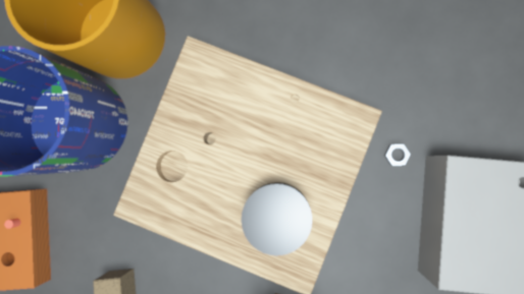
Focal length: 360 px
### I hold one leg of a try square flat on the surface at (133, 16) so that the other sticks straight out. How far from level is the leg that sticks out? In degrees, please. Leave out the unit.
0

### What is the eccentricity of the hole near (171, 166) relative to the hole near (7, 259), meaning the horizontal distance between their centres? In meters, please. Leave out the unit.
0.142

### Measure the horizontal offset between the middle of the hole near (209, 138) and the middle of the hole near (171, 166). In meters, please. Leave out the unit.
0.036

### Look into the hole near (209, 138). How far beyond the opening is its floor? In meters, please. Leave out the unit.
0.014

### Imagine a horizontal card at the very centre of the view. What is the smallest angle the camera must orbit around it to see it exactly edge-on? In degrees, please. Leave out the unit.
85

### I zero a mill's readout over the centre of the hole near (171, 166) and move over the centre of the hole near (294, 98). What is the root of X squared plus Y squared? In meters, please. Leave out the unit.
0.108

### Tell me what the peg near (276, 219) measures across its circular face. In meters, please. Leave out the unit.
0.049

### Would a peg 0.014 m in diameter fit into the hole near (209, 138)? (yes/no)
no

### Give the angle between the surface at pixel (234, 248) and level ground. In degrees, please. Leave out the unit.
0

